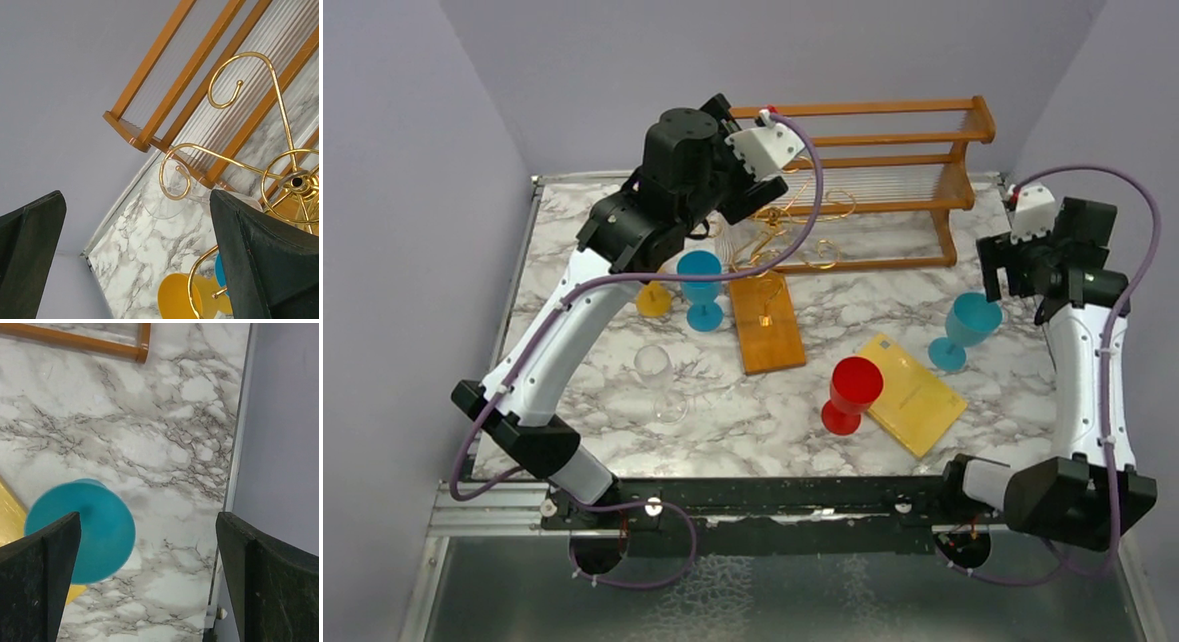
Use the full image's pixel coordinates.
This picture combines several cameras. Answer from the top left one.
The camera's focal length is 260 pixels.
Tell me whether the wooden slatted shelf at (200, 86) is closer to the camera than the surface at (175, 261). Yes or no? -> yes
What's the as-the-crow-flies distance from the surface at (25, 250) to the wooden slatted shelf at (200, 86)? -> 45.0 centimetres
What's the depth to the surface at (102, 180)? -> 70.5 centimetres
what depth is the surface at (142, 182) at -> 73.8 centimetres
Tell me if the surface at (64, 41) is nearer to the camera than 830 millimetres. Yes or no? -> yes
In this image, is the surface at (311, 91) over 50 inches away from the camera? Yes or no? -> no
